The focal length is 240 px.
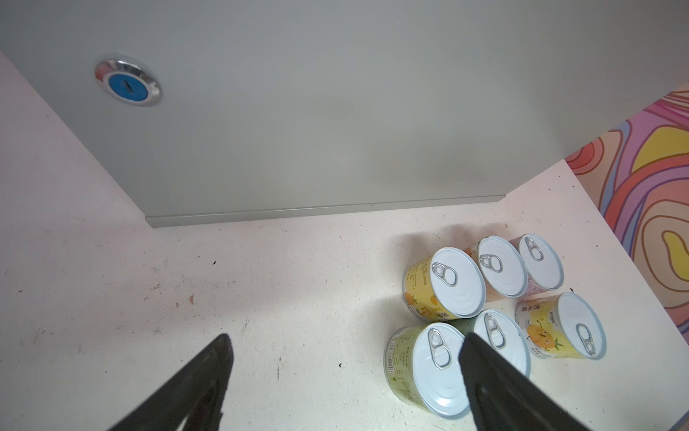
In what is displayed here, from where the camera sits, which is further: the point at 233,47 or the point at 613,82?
the point at 613,82

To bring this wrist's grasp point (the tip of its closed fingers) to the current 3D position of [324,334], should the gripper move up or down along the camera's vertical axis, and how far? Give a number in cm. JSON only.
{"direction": "down", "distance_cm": 7.6}

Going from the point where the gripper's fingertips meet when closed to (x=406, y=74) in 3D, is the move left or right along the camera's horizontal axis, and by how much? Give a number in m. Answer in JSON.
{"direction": "right", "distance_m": 0.042}

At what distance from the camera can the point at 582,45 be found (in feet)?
0.585

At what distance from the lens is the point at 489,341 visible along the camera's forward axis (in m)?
0.258

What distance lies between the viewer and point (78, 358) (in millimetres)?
202

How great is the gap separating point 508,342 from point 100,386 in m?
0.387

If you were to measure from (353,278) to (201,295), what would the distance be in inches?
6.61

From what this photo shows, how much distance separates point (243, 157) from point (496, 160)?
0.302 meters

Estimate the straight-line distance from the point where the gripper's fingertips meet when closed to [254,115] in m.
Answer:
0.148

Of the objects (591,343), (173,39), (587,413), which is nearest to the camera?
(173,39)

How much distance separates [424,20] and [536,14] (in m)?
0.076

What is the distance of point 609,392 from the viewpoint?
0.350 m

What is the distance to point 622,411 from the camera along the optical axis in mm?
342

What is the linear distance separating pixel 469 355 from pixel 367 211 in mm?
269

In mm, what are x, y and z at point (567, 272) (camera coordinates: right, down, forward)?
(397, 102, 431)

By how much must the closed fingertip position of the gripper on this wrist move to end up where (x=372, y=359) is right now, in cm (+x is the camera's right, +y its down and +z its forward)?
(3.0, 10.5, 17.7)

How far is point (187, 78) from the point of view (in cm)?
13.5

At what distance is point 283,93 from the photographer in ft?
0.517

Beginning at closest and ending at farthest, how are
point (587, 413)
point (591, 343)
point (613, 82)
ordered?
point (613, 82), point (591, 343), point (587, 413)

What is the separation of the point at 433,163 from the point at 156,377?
33.6 cm

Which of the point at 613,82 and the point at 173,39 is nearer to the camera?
the point at 173,39

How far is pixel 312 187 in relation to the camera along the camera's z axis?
26.8 centimetres

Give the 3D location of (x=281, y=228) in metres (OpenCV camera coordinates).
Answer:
(-0.082, 0.020, 0.303)

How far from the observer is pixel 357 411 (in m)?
0.246

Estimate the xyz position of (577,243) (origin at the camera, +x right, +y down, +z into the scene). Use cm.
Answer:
(45.6, 5.9, 47.4)

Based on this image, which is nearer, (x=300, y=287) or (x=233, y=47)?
(x=233, y=47)
